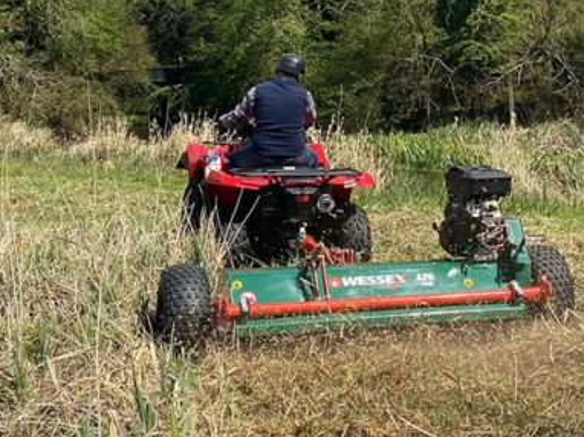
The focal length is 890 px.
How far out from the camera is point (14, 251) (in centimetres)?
397

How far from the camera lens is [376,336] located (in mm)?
3808

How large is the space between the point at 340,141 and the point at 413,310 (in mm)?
7201

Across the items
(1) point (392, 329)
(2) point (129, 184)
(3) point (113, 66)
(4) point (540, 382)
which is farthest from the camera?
(3) point (113, 66)

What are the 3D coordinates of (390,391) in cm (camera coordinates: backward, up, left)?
(-318, -61, -35)

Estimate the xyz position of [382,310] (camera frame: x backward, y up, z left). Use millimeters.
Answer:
(-3795, -392, -386)

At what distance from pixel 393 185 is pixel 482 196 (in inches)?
218

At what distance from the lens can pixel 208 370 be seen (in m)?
3.50

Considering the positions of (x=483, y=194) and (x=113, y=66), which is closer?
(x=483, y=194)

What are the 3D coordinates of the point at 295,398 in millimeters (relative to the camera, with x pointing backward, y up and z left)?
(-3190, -632, -15)

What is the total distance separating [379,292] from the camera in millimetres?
3840

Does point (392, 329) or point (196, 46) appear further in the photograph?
point (196, 46)

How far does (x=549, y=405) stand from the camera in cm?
299

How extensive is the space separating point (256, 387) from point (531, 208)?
5.22 metres

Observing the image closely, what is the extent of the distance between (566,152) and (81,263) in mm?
10183

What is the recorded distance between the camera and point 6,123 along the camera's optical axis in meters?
20.2

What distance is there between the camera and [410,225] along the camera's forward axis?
6.81 m

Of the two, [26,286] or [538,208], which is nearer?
[26,286]

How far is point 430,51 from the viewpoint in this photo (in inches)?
775

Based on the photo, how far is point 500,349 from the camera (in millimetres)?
3666

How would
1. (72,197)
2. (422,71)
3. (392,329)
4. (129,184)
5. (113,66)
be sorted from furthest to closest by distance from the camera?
(113,66) → (422,71) → (129,184) → (72,197) → (392,329)

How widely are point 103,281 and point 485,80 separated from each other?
16.5 meters

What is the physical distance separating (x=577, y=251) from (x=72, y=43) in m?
18.7
